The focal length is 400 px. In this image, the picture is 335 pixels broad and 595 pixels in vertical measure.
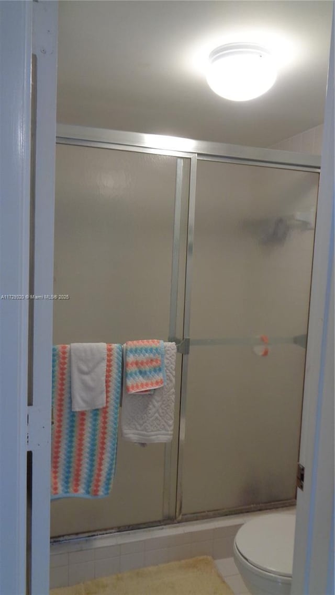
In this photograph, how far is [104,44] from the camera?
1582 millimetres

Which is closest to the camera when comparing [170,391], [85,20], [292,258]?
[85,20]

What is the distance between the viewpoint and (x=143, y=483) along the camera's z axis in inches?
76.9

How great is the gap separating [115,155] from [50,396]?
1.21m

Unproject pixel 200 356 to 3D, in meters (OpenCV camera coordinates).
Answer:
(0.17, 0.30, 1.98)

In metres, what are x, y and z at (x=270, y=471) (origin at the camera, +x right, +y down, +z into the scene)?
(0.56, 0.96, 2.17)

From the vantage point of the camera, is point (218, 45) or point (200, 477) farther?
point (200, 477)

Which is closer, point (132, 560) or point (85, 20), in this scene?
point (85, 20)

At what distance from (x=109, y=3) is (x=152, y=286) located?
1.08 m

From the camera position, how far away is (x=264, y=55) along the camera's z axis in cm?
153

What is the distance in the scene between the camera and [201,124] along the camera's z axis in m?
2.47

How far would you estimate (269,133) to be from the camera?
8.36ft

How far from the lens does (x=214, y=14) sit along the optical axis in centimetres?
134

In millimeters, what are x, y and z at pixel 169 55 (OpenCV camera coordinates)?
(8, -999, 1631)

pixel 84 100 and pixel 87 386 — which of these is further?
pixel 84 100

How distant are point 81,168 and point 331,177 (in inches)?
46.7

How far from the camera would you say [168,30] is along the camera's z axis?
4.76ft

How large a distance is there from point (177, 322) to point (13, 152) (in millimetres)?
1275

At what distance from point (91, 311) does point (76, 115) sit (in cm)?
131

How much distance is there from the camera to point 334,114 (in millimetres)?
794

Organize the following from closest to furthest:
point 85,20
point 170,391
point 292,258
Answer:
point 85,20, point 170,391, point 292,258

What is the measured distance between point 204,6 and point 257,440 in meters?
1.96

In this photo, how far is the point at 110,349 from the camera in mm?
1639
